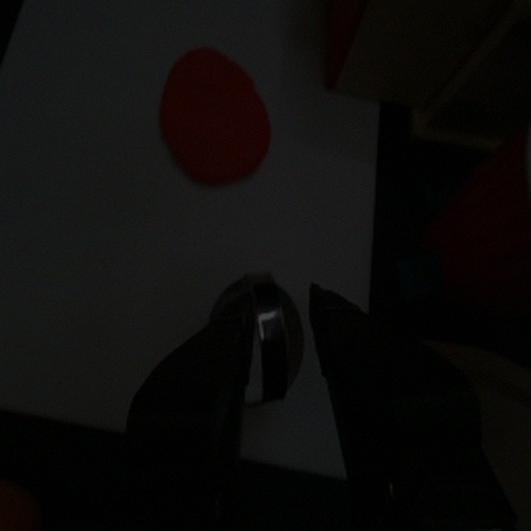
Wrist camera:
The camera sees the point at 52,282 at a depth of 19.8 centimetres.
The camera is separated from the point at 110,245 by 20.7 centimetres.
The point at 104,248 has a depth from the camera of 20.7 centimetres.
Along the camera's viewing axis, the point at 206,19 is 24.9 centimetres out.
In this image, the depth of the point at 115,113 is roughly 22.5 centimetres.
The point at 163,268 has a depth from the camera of 20.9 centimetres.
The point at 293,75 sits 24.9 centimetres from the camera.
